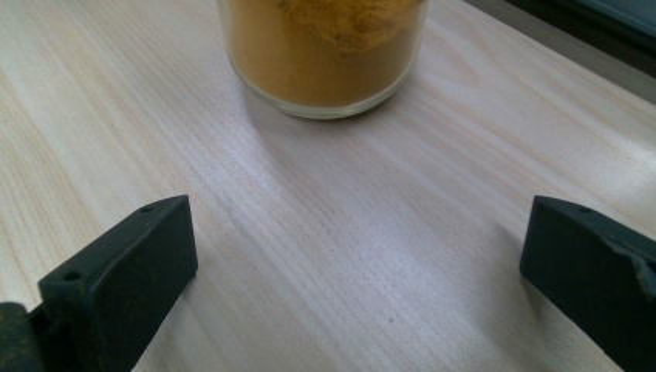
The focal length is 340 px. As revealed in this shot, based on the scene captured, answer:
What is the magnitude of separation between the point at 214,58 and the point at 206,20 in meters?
0.03

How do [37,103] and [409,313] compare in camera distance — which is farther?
[37,103]

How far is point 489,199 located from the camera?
139 millimetres

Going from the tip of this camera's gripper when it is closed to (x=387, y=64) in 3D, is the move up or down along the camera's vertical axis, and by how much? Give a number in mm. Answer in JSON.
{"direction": "up", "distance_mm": 57}

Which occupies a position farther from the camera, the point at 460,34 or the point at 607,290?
the point at 460,34

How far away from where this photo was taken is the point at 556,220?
0.278 ft

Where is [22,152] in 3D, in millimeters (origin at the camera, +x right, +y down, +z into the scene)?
(-137, -15, 150)

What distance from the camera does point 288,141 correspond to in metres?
0.15

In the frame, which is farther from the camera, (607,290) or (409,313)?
(409,313)

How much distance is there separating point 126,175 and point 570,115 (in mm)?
206

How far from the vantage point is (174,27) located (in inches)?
7.51

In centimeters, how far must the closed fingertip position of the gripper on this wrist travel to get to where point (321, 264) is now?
2.9

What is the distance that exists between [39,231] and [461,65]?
206mm

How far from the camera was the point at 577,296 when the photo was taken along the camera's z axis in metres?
0.08

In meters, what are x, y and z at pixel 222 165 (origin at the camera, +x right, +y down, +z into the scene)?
(-0.046, -0.009, 0.146)

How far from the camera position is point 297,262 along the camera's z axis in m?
0.13

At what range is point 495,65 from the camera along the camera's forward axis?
176mm

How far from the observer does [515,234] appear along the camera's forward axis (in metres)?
0.14

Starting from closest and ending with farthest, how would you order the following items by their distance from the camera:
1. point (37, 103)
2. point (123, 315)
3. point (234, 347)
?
1. point (123, 315)
2. point (234, 347)
3. point (37, 103)

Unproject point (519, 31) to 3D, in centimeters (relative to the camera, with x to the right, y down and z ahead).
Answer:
(10.8, -8.7, 18.8)

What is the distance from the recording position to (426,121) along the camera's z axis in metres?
0.16

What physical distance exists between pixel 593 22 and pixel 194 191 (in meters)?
0.22

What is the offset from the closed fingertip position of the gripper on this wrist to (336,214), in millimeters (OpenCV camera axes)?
(-5, 5, 24)

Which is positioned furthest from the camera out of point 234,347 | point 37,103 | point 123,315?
point 37,103

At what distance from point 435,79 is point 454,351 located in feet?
0.41

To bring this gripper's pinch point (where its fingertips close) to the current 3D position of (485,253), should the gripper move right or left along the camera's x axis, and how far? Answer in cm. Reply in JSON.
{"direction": "right", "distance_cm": 5.2}
